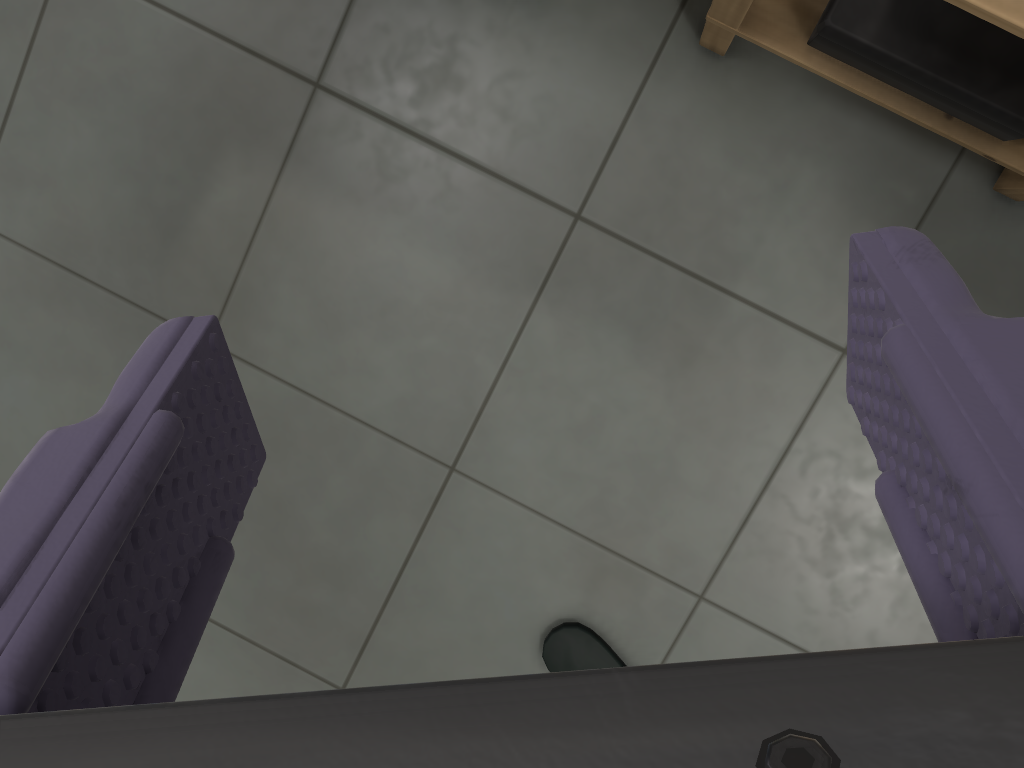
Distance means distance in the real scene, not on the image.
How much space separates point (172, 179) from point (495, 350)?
400mm

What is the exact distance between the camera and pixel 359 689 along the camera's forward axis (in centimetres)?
6.9

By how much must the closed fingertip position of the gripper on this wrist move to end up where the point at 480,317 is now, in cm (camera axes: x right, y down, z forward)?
(-3.7, -6.7, 89.8)

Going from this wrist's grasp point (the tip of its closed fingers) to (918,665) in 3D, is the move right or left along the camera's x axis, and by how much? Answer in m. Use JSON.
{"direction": "right", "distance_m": 0.023}

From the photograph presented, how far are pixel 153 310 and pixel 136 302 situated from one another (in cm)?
2.2

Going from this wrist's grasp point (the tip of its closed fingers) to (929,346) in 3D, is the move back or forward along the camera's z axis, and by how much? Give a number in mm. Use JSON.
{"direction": "back", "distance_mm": 41}

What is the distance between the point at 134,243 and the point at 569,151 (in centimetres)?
49.4

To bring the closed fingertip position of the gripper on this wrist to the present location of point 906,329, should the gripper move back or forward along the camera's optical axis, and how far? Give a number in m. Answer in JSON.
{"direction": "back", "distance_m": 0.037}

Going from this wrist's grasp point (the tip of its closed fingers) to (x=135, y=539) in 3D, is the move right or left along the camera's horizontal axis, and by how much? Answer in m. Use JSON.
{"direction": "left", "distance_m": 0.049}

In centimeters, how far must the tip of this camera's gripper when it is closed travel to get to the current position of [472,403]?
91.9

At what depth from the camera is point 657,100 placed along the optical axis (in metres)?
0.985

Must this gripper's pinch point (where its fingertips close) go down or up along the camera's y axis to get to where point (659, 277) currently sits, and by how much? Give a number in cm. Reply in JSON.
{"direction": "up", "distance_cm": 10.6}

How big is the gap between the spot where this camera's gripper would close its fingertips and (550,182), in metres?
0.886

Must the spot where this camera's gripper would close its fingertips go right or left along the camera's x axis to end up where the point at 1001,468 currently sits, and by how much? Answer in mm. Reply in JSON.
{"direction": "right", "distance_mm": 43}

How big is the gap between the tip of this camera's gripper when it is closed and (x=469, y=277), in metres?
0.900

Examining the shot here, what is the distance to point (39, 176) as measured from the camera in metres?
1.091

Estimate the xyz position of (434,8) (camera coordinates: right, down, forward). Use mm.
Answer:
(-79, -383, 999)

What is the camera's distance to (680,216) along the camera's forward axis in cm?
100.3

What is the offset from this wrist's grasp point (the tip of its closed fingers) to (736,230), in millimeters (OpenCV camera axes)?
(225, -152, 845)

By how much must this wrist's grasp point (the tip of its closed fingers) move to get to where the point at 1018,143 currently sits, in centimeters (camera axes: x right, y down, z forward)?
(41.1, -19.2, 64.7)
